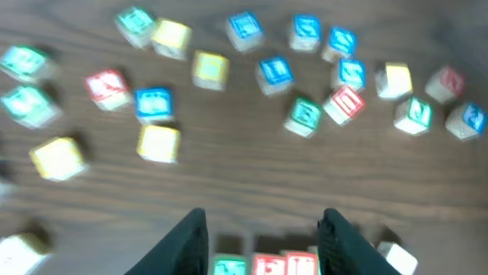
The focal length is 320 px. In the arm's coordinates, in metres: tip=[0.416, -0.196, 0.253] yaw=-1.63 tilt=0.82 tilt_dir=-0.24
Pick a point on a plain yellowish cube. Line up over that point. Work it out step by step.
Plain yellowish cube: pixel (210, 70)
Going straight down, the gripper lands at: (212, 229)
Offset right in the image ≈ -0.013 m
Offset up in the image ≈ 0.167 m
Image right, in the arm's axes = (cos(yaw), sin(yaw)) = (cos(-1.63), sin(-1.63)) = (-0.059, -0.998)
Image up, in the arm's axes = (-sin(yaw), cos(yaw)) = (0.998, -0.059)
Move = offset right · image right + offset up · image up = -0.013 · (-0.059, -0.998) + 0.167 · (0.998, -0.059) = (0.167, 0.003) m
Target = tip + move = (0.416, -0.196) + (0.167, 0.003) = (0.583, -0.193) m
Distance to move = √(0.167² + 0.003²) = 0.167 m
Lined up to begin with (within 0.02 m)? 0.167 ≥ 0.02, so no
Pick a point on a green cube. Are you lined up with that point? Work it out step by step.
Green cube: pixel (30, 106)
Going straight down, the gripper lands at: (212, 229)
Offset right in the image ≈ -0.186 m
Offset up in the image ≈ 0.112 m
Image right, in the arm's axes = (cos(yaw), sin(yaw)) = (cos(-1.63), sin(-1.63)) = (-0.059, -0.998)
Image up, in the arm's axes = (-sin(yaw), cos(yaw)) = (0.998, -0.059)
Move = offset right · image right + offset up · image up = -0.186 · (-0.059, -0.998) + 0.112 · (0.998, -0.059) = (0.123, 0.179) m
Target = tip + move = (0.416, -0.196) + (0.123, 0.179) = (0.539, -0.017) m
Distance to move = √(0.123² + 0.179²) = 0.217 m
Lined up (within 0.02 m)? 0.217 ≥ 0.02, so no
